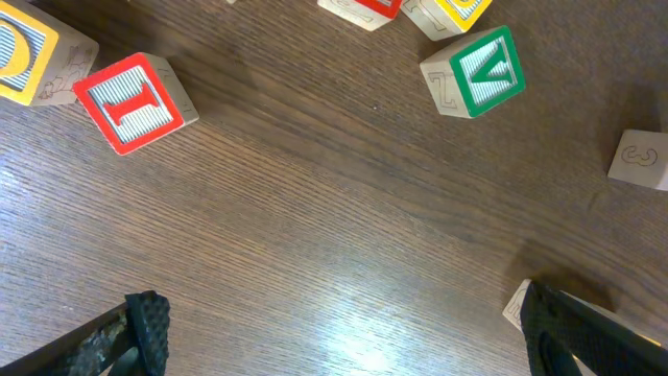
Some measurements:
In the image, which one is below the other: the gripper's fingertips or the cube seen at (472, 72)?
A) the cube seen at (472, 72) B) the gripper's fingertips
B
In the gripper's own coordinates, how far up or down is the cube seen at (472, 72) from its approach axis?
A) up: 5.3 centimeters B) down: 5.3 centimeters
A
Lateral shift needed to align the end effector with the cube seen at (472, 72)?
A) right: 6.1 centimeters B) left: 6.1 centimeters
A
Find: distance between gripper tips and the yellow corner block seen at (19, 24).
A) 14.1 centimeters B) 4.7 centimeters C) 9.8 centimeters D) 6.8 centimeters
A
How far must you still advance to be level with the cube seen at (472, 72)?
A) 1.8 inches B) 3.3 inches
B
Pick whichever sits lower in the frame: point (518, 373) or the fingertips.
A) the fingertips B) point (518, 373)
B
